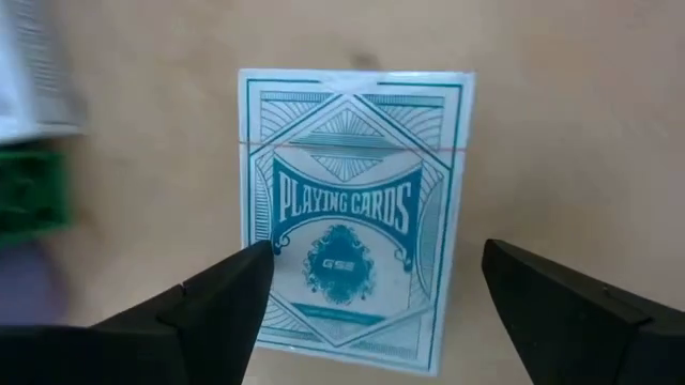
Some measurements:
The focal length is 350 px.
Robot, how far up or down in your own frame do you need to shift to line up with the teal playing-card box seen at (x=353, y=203) (inches)?
0.7 inches up
depth of the teal playing-card box seen at (x=353, y=203)
Use inches.
4.0 inches
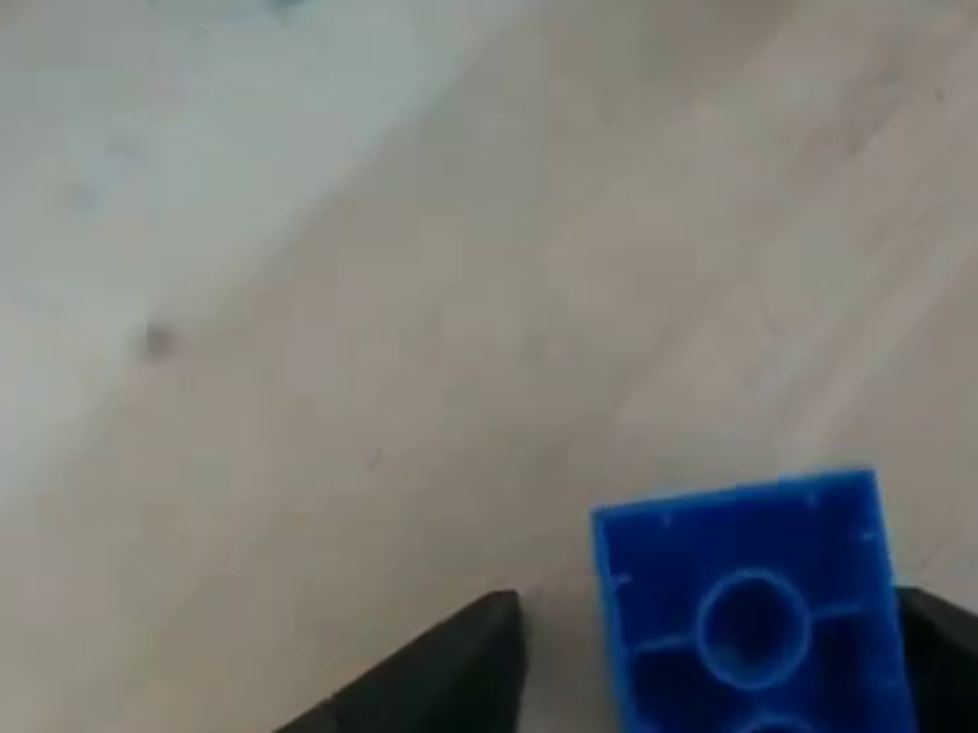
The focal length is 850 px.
depth of the small blue plastic two-stud block seen at (x=763, y=697)
Use inches.
3.7 inches
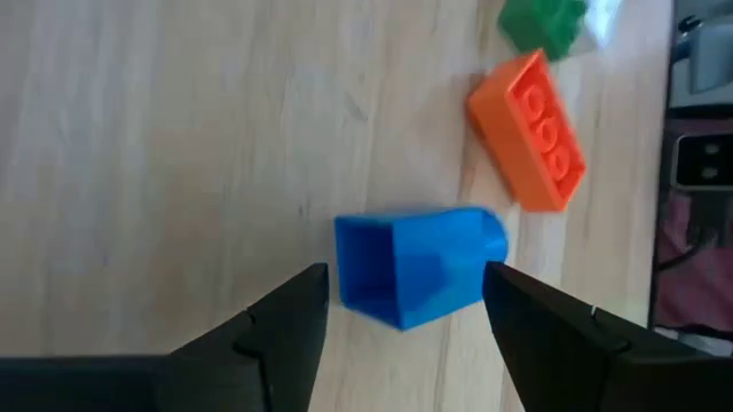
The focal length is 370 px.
depth of the blue block seen at (x=418, y=272)
Use inches.
4.2 inches
